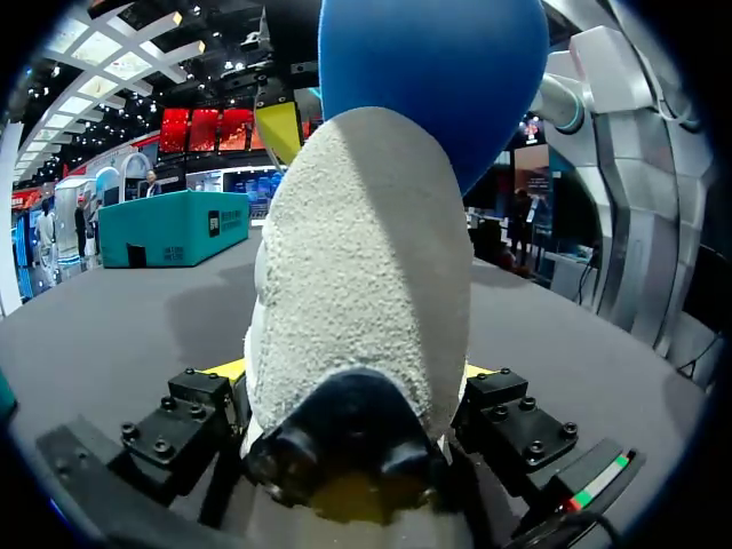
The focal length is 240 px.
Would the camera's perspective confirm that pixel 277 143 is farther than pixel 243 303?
No

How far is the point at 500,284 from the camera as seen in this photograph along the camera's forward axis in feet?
1.136

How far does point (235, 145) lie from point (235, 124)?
539mm

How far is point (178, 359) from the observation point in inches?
5.38

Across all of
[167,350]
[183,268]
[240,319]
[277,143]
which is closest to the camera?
[277,143]

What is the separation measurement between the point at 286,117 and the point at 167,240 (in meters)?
0.398

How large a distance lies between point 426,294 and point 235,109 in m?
5.964

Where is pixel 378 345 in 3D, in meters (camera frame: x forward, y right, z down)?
(0.051, 0.004, 0.016)

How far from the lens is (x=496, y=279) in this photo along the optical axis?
370 mm

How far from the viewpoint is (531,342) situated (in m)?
0.176

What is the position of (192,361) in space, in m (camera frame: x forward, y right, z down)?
(0.138, -0.121, 0.064)

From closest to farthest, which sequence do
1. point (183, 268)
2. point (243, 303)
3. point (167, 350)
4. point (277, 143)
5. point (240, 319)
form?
point (277, 143), point (167, 350), point (240, 319), point (243, 303), point (183, 268)

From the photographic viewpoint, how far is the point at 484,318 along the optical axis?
23.0 centimetres

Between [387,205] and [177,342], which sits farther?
[177,342]

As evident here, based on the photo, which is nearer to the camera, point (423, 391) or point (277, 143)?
point (423, 391)

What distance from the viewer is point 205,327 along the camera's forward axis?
18.7 centimetres

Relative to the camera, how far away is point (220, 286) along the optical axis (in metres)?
0.294

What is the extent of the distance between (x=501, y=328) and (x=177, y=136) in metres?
6.284

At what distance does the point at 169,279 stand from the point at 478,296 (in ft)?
1.509

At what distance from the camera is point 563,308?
0.247 metres

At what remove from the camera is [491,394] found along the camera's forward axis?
0.062 metres

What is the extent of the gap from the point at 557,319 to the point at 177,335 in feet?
1.332

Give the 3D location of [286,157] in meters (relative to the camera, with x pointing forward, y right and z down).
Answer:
(0.099, -0.033, -0.053)
